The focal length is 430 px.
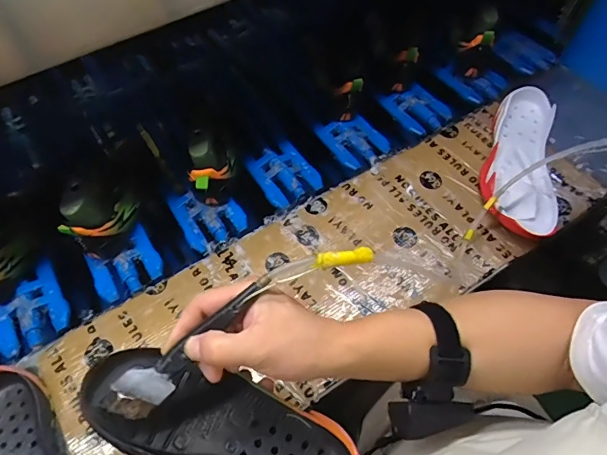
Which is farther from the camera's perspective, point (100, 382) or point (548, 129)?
point (548, 129)

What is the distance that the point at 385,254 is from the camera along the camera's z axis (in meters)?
0.58

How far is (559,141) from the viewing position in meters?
0.66

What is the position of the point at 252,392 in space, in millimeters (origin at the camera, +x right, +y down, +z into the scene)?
(-45, 146, 378)

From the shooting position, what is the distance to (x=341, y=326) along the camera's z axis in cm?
34.6

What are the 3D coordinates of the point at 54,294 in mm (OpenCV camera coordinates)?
(-346, 94, 592)

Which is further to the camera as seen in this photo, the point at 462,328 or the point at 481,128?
the point at 481,128

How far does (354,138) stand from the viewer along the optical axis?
0.72 m

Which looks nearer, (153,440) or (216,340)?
(216,340)

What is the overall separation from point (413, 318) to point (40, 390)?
41.4 cm

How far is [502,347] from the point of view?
0.38 meters

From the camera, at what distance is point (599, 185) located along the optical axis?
23.63 inches

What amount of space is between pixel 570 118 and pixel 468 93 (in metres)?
0.17

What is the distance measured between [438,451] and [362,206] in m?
0.34

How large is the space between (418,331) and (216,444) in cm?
19.5

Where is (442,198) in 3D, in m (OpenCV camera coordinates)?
(0.201, -0.043, 0.619)

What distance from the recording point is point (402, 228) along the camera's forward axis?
0.60m

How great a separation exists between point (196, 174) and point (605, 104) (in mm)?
633

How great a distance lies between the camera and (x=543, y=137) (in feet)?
2.06

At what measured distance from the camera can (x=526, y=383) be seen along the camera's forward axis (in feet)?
1.23

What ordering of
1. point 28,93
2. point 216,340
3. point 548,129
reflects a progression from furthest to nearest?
1. point 28,93
2. point 548,129
3. point 216,340

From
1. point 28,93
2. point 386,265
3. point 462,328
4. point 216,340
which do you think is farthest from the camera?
point 28,93

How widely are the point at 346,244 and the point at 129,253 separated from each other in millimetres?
314
